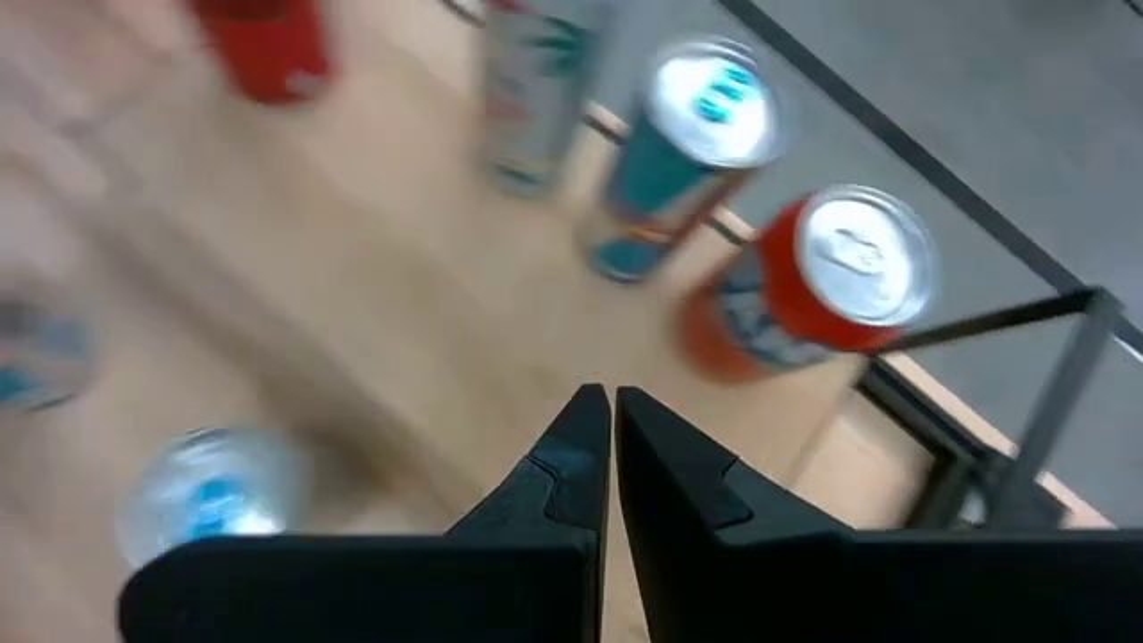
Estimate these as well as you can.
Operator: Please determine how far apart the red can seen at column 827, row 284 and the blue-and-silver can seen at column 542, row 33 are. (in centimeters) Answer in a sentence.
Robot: That's roughly 13.2 cm.
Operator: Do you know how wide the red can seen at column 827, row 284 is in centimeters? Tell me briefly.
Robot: Somewhere near 5.9 cm.
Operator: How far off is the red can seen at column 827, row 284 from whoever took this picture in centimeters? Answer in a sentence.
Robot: I'd say 20.4 cm.
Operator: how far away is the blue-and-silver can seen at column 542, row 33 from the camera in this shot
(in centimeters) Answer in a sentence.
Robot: It's 19.8 cm away.
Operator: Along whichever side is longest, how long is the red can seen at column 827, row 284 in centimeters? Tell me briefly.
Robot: Around 12.1 cm long.
